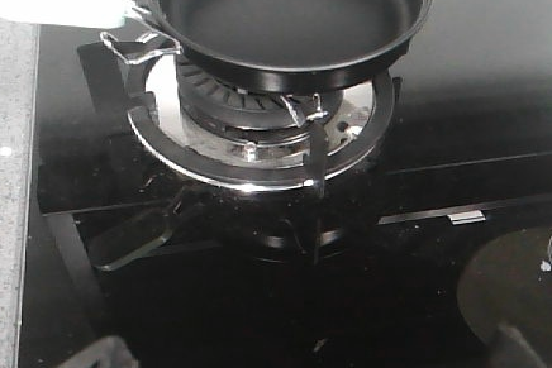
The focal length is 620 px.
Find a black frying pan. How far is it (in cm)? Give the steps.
Pixel: (282, 33)
Endpoints: (170, 33), (414, 33)
Apparent size = 414 - 170 = 244 px
True size: about 12.9 cm
Depth = focal length * true size / apparent size = 620 * 12.9 / 244 = 32.8 cm
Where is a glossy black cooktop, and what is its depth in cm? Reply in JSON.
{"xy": [266, 349], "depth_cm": 31.4}
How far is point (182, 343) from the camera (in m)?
0.314
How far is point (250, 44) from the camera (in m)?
0.353
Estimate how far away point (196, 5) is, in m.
0.375
